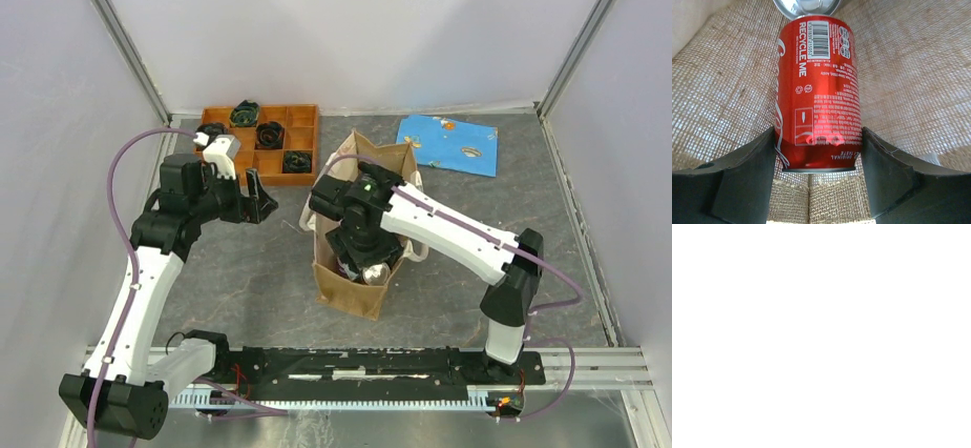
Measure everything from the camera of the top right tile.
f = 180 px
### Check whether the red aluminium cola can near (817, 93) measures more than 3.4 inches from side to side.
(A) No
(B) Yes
A

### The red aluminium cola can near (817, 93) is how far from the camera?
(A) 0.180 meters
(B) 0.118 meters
B

